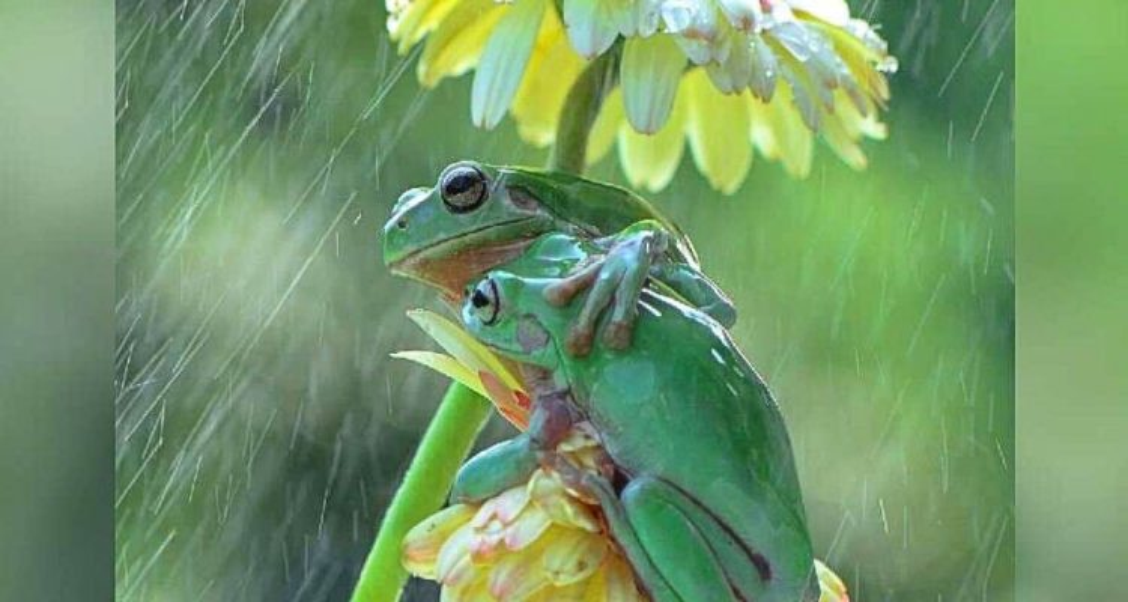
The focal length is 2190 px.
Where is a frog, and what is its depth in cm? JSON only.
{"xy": [536, 209], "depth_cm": 37.6}
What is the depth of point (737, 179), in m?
0.418
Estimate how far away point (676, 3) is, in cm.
37.4
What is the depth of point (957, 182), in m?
0.427
